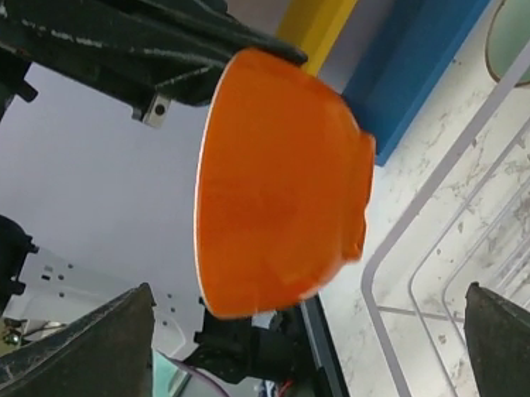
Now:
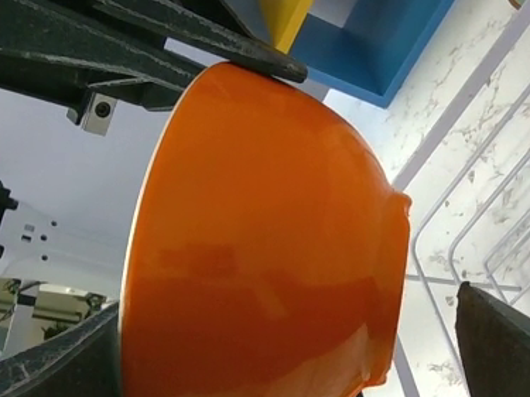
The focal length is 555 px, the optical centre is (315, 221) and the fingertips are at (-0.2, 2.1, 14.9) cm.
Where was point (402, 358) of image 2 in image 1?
[402, 383]
